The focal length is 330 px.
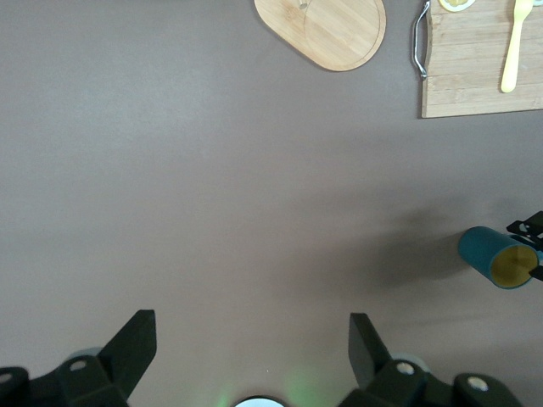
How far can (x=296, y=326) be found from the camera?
2.147 ft

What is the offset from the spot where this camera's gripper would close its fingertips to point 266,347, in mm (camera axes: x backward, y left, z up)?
(-501, 5, -222)

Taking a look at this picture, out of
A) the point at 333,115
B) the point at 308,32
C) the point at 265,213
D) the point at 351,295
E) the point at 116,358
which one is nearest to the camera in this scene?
the point at 116,358

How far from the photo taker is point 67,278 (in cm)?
61.5

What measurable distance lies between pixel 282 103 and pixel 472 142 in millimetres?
338

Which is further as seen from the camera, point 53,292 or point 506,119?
point 53,292

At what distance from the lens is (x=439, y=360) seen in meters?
0.684

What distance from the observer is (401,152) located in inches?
22.49

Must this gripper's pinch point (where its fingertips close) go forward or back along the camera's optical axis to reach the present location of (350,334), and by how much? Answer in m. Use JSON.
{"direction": "back", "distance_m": 0.020}

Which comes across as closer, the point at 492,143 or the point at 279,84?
the point at 279,84

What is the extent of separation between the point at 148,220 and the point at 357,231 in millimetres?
380

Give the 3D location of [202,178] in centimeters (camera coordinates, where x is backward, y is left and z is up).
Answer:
(-57.3, 12.5, 5.0)

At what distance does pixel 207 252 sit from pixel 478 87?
541 mm

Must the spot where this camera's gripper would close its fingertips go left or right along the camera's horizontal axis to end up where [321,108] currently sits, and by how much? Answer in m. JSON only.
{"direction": "right", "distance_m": 0.089}

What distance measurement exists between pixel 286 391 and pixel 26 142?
0.684 meters

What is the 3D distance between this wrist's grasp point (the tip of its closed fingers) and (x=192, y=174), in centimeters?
44.4

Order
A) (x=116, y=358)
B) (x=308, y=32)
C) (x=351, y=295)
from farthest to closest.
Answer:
(x=351, y=295) > (x=308, y=32) > (x=116, y=358)

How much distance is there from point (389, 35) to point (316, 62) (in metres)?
0.125

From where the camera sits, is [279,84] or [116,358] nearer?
[116,358]

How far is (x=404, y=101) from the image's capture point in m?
0.549

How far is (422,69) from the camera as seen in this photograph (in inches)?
20.76

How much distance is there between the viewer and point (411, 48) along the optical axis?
0.528 m

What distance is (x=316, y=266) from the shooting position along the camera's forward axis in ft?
2.041

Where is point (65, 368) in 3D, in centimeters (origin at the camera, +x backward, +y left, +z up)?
(-10.4, 6.6, -5.1)

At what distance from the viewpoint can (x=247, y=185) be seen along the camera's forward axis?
0.579m

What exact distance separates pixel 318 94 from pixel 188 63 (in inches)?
8.50

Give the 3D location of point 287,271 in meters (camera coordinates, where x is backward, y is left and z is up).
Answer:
(-0.623, -0.025, -0.122)
